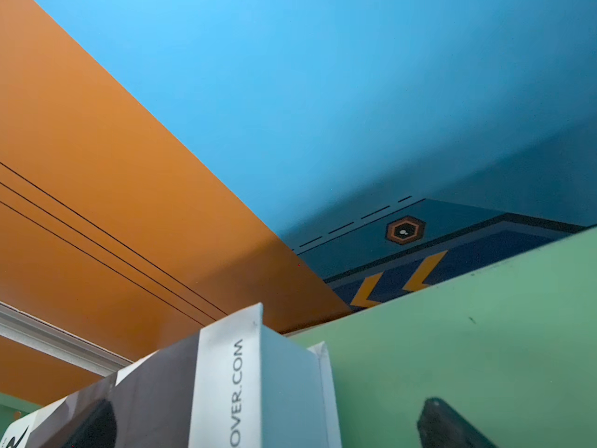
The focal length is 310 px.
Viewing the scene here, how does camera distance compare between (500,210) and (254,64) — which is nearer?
(254,64)

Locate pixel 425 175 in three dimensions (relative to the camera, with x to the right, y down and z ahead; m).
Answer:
(0.131, -0.046, 0.346)

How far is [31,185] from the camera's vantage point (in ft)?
1.197

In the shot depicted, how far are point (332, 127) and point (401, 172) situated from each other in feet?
0.295

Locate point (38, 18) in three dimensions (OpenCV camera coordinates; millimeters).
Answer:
(-217, -159, 245)

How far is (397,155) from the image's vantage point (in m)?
0.330

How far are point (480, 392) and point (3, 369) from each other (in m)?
0.838

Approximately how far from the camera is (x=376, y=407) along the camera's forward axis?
12.8 centimetres

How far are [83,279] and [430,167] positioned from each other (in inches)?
21.76

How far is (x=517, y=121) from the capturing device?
0.306m

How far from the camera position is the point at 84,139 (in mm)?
323

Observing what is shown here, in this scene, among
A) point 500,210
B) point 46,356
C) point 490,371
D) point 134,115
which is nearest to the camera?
point 490,371

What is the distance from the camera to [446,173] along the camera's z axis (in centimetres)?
34.3

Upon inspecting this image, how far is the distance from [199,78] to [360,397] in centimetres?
26.4

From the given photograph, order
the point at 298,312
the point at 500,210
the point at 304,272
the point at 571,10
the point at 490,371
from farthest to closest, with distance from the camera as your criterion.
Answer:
the point at 298,312, the point at 304,272, the point at 500,210, the point at 571,10, the point at 490,371

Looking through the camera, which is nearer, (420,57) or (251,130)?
(420,57)

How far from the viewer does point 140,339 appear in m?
0.660

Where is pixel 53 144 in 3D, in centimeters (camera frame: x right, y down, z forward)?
(-27.5, -8.3, 32.6)

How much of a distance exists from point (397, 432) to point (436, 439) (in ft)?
0.112

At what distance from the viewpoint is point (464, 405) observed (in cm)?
11.2

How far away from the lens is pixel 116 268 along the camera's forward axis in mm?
482

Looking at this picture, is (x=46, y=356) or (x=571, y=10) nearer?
(x=571, y=10)

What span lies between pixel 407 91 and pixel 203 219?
10.47 inches
